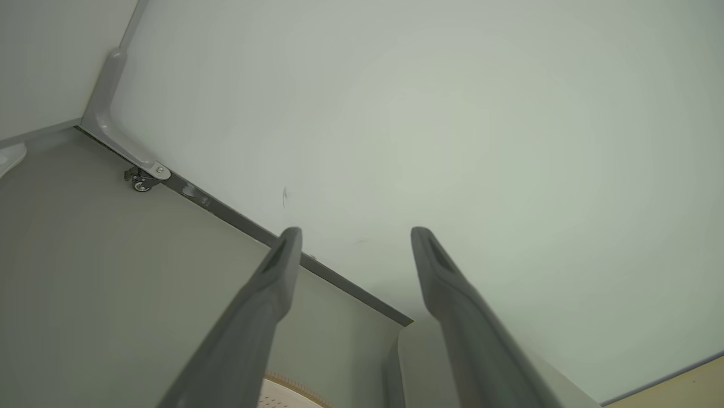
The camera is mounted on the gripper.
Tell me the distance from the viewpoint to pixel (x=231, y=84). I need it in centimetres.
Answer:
Roughly 58.9 centimetres from the viewpoint.
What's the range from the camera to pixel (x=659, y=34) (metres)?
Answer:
0.533 metres, roughly.
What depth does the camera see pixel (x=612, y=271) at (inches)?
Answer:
Pixel (x=612, y=271) sits about 34.2 inches away.
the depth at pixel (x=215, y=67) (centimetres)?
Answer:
I'd estimate 57.2 centimetres.
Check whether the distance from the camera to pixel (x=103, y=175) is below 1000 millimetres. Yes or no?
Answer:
yes
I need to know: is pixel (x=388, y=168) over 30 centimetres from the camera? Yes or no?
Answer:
yes
